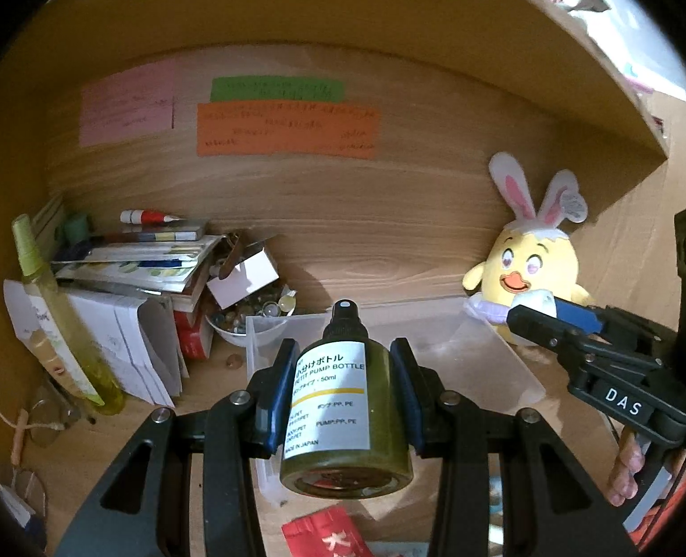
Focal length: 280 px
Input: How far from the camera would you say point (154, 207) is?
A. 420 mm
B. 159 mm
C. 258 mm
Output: C.
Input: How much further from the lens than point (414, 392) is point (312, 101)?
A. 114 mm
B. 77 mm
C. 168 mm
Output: C.
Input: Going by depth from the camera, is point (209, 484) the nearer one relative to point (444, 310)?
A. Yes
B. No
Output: A.
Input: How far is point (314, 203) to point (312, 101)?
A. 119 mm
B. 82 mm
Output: A.
